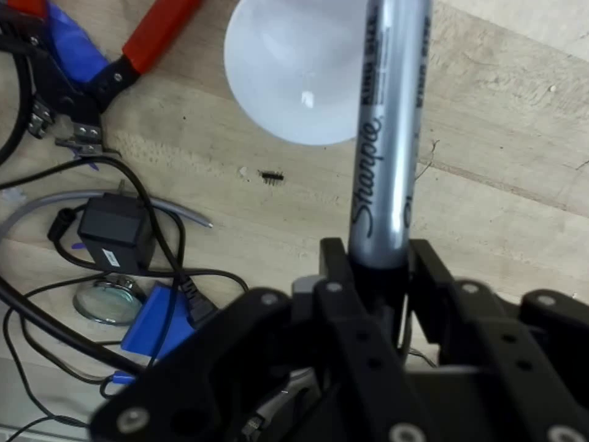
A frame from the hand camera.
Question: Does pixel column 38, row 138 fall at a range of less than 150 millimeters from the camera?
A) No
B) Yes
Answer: A

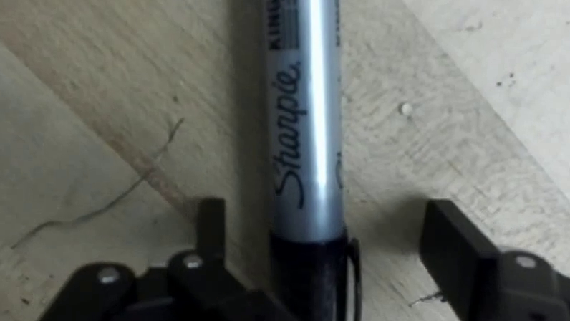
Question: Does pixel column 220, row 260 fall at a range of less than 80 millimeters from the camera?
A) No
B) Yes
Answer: A

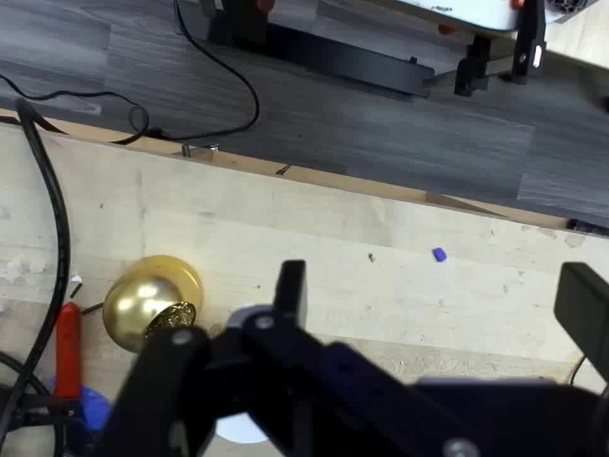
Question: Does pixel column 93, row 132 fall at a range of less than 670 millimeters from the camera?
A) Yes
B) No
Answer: B

